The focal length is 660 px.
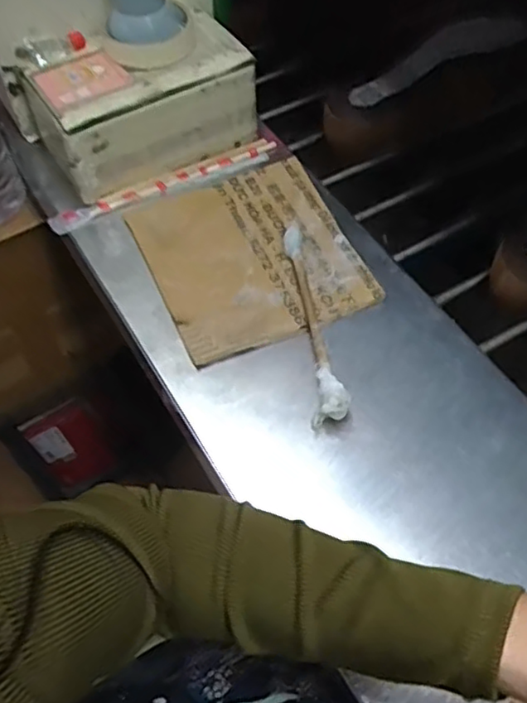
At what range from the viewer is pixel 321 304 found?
0.561m

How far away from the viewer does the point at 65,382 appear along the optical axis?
1.021 meters

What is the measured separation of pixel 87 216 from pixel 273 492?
1.107 feet

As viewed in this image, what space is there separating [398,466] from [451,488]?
0.131 ft

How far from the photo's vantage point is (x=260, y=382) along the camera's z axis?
0.530m

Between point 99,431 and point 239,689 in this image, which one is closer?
point 239,689

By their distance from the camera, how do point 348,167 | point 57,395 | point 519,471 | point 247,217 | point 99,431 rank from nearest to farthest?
point 519,471
point 247,217
point 348,167
point 57,395
point 99,431

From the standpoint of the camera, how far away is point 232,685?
436 millimetres

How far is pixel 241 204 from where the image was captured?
63.9 centimetres

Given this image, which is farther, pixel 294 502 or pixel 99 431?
pixel 99 431

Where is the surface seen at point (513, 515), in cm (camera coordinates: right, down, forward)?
(17.7, 11.6, 45.9)

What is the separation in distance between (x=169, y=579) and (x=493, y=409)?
30.1cm

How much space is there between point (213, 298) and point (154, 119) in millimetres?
185

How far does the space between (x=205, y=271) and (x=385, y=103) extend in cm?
30.4

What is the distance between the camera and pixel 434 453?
0.487 metres

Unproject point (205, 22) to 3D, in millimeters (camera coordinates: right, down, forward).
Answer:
(-56, -314, 645)

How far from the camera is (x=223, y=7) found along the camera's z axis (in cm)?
70.6

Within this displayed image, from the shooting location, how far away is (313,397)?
51.0 cm

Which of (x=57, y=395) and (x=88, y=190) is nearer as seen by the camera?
(x=88, y=190)

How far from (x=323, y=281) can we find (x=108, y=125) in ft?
0.769

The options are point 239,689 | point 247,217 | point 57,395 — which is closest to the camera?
point 239,689

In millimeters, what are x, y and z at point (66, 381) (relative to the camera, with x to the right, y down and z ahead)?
(-303, 46, 1017)

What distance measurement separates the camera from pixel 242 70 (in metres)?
0.634
